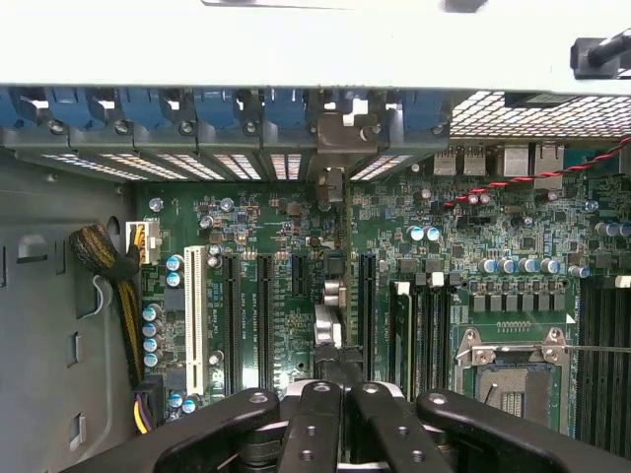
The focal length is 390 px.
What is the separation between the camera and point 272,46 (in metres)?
0.084

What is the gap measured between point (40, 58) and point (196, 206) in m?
0.151

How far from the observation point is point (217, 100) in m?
0.110

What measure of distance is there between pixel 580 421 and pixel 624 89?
0.243 m

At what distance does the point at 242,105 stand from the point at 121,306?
14.9 centimetres

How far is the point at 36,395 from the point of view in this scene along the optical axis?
0.490 ft

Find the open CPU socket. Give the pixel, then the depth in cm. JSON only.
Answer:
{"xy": [508, 366], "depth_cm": 24.4}

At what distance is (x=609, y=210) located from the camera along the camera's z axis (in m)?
0.247

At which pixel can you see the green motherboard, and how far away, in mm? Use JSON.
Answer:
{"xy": [493, 227], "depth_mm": 242}

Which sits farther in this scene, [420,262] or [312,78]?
[420,262]

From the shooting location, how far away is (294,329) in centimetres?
23.8

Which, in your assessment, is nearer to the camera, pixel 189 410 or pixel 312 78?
pixel 312 78

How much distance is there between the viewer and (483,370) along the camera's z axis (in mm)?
243

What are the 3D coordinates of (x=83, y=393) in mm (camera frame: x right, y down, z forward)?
(-110, 72, 182)

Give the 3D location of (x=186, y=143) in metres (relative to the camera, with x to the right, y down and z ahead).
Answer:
(-0.041, -0.032, 0.124)

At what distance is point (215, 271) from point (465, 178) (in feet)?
0.534

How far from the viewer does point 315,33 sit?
84 millimetres

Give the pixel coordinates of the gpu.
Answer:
(331, 321)

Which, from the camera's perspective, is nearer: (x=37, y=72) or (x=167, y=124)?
(x=37, y=72)

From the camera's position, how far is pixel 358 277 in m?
0.237
